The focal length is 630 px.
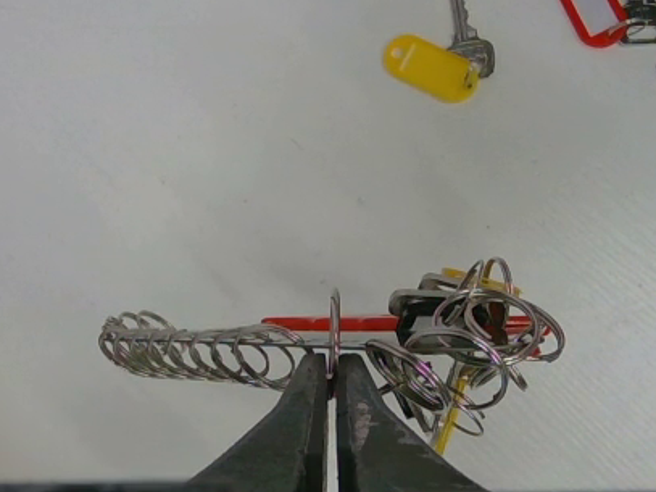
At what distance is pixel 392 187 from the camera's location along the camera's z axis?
31.0cm

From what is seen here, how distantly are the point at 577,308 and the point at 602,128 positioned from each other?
3.40 inches

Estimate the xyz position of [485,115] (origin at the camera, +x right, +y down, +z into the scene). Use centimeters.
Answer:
(7.7, -6.3, 30.7)

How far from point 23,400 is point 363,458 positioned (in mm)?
300

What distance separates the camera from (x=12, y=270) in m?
0.338

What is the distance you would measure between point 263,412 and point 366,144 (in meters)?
0.142

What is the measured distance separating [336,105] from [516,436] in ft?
0.599

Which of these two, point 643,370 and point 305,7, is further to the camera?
point 305,7

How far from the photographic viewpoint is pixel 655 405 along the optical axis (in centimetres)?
27.8

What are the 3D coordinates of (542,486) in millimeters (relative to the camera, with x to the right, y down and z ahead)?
(99, 111, 282)

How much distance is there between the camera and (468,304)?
0.130m

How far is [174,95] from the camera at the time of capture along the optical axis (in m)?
0.335

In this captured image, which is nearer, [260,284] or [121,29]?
[260,284]

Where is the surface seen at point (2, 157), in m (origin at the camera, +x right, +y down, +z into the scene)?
(-0.177, -0.048, 0.347)

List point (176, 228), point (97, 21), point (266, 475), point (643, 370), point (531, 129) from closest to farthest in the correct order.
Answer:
1. point (266, 475)
2. point (643, 370)
3. point (531, 129)
4. point (176, 228)
5. point (97, 21)

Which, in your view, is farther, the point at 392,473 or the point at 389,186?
the point at 389,186

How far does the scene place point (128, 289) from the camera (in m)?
0.326

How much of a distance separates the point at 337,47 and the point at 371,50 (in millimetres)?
17

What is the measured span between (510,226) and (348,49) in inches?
4.72

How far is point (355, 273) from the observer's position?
308mm

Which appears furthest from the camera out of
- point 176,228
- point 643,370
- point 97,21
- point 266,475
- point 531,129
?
point 97,21

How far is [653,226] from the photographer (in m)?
0.287

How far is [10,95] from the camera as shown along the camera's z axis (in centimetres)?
35.1
